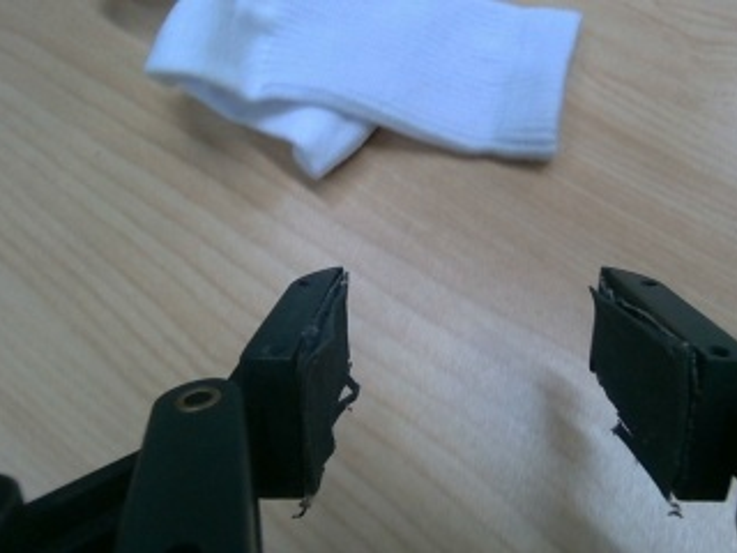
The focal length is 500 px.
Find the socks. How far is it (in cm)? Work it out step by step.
Location: (401, 70)
Opposite edges: (183, 89), (563, 89)
Apparent span = 563 − 183 = 380 px
Actual span ≈ 13.5 cm
Depth = focal length × actual span ÷ apparent span = 500 × 13.5 ÷ 380 = 17.8 cm
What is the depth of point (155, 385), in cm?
14.5
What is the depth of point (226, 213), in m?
0.170
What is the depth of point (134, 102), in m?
0.199
